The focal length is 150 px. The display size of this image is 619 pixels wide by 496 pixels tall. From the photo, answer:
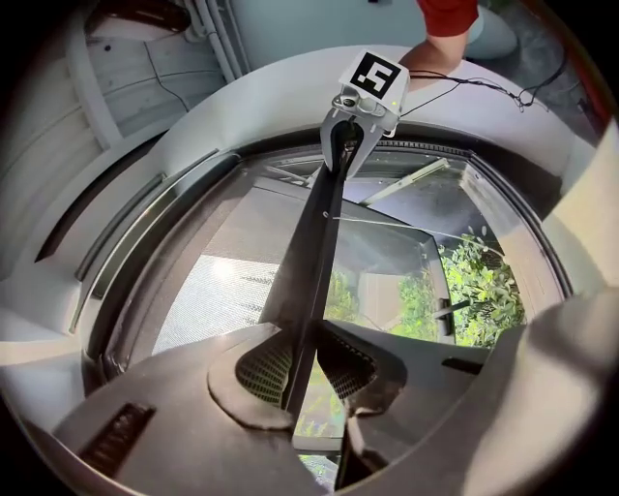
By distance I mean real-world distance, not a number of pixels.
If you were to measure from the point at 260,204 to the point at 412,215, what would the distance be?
576 mm

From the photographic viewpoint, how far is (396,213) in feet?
1.67

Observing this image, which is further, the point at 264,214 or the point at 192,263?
the point at 264,214

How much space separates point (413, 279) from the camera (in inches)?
17.29

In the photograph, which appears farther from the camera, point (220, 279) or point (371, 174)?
point (371, 174)

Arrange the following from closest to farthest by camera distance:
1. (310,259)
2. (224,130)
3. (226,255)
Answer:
(310,259), (226,255), (224,130)

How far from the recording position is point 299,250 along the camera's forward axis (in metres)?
0.12

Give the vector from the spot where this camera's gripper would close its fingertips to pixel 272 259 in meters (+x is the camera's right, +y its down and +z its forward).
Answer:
(-0.097, -0.029, 0.252)

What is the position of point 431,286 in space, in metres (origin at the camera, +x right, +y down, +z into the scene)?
(0.441, 0.130, 0.417)

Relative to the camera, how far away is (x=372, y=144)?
18.6cm

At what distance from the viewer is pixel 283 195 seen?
0.52m

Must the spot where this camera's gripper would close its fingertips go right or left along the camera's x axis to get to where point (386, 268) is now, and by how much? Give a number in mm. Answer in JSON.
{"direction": "right", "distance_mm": 248}

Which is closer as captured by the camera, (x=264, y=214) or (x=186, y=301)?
(x=186, y=301)

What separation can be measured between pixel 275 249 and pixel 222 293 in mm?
166

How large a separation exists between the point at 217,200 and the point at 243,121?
29.7 cm

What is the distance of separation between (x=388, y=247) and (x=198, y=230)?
1.931ft

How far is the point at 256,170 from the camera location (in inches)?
18.31

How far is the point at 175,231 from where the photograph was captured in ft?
0.86

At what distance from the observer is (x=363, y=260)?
1.426ft

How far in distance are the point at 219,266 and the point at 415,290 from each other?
59.0 centimetres

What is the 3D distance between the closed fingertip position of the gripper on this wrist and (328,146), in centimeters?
24.7

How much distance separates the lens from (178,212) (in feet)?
0.89

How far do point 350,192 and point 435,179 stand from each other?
0.979 feet

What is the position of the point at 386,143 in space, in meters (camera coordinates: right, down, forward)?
(0.209, -0.280, 0.309)

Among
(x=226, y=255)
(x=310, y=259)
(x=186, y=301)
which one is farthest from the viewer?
(x=226, y=255)

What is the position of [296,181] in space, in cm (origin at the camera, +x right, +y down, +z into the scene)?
(-3.9, -24.0, 48.6)

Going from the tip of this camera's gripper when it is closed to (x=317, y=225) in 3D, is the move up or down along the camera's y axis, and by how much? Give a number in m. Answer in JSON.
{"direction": "up", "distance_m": 0.077}
